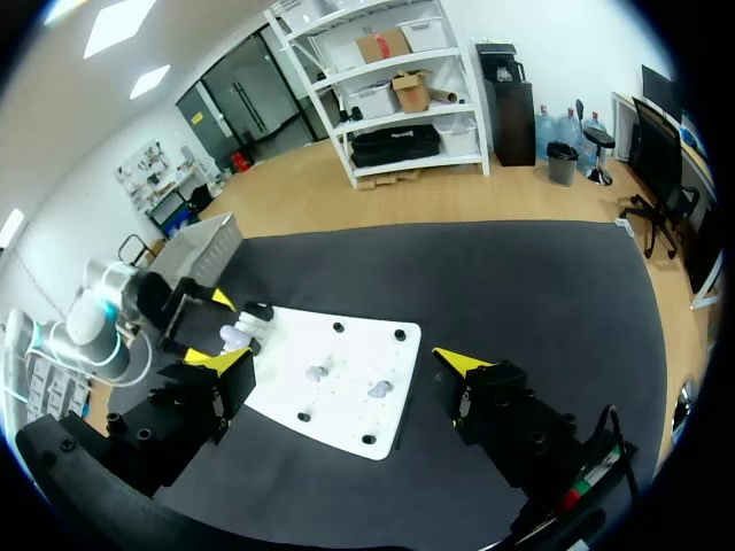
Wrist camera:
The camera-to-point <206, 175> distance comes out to 396 cm.
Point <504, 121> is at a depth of 129 cm.
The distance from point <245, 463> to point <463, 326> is 33 cm.
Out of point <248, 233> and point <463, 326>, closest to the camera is point <463, 326>.
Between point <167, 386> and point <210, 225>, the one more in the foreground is point <167, 386>.
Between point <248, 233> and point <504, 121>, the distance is 255 cm.
